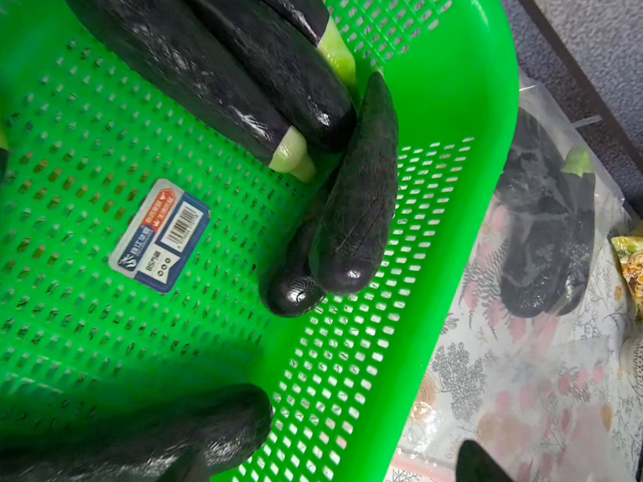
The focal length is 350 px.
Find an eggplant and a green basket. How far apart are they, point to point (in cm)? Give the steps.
Eggplant: pixel (125, 3), depth ≈ 15.6 cm
Green basket: pixel (83, 345), depth ≈ 18.6 cm
Offset in the image plane ≈ 15.4 cm
Depth offset = 18.6 - 15.6 = 3.0 cm
Total distance = √(offset in the image plane² + depth offset²) = √(15.4² + 3.0²) = 15.7 cm
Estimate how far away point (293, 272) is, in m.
0.202
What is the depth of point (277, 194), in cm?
23.5
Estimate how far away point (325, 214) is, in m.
0.184
